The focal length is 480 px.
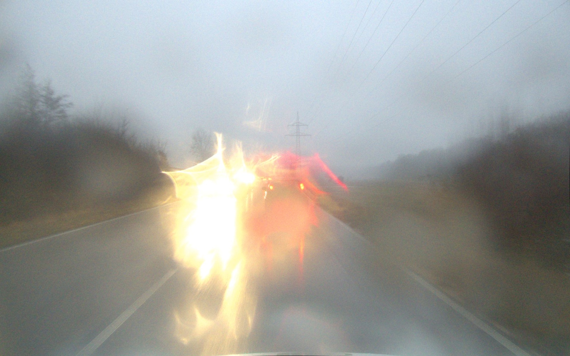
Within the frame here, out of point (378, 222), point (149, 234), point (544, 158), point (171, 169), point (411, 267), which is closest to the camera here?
point (411, 267)

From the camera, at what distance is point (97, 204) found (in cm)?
2290

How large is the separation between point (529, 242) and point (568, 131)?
8.37ft

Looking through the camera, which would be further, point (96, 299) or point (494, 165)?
point (494, 165)

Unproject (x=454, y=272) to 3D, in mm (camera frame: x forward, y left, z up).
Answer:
(7715, -2654, -1489)

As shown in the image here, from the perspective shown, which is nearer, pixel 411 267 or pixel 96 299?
pixel 96 299

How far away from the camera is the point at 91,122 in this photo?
31050 mm

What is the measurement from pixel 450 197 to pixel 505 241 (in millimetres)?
3581

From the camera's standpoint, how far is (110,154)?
1103 inches

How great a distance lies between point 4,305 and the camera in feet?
18.8

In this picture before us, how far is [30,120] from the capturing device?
20778mm

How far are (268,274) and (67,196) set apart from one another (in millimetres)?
17805

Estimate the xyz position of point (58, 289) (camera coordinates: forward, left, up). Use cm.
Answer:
(658, 317, -150)

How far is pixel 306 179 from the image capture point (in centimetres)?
1722

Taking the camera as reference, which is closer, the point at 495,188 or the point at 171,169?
the point at 495,188

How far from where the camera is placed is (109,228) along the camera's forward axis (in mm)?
13733

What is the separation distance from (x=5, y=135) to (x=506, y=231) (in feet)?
57.2

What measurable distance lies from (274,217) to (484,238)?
729 centimetres

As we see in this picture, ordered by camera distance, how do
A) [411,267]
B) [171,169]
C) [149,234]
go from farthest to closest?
[171,169], [149,234], [411,267]

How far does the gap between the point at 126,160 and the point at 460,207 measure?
2459 centimetres

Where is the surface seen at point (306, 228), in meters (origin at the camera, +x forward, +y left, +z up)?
(17.12, -0.62, -1.83)

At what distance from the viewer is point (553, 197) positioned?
9.30 metres

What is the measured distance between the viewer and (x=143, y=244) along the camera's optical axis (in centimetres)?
1061
